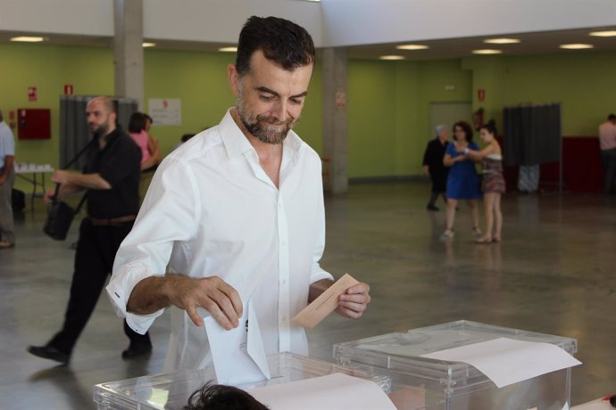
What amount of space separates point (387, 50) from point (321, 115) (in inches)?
99.3

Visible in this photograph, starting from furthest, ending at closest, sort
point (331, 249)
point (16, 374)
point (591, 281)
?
point (331, 249)
point (591, 281)
point (16, 374)

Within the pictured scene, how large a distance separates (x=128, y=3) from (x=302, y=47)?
14754 mm

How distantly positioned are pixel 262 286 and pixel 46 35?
1487 centimetres

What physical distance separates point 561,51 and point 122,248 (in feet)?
67.9

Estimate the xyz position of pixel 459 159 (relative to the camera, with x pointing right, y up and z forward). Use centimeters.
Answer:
(206, 61, 1273)

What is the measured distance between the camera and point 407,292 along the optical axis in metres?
9.06

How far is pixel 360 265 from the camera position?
10.7 metres

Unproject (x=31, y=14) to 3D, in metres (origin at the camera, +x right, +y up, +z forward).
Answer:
(-4.63, 3.19, 15.68)

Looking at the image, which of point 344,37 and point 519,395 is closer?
point 519,395

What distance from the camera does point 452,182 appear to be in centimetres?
1290

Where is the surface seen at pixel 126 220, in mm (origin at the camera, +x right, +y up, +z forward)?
(-1299, -112, 6695)

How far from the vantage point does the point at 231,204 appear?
243cm

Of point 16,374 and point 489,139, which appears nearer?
point 16,374

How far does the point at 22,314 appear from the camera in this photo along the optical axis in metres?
8.04

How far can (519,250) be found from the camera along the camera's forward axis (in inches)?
467

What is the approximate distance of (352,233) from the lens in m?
13.5

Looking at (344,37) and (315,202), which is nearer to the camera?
(315,202)

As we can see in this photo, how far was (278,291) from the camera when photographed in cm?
255

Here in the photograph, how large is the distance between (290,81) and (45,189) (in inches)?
672

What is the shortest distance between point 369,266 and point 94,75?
1103 centimetres

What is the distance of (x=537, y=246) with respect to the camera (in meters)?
12.1

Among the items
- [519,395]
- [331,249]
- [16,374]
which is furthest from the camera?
[331,249]
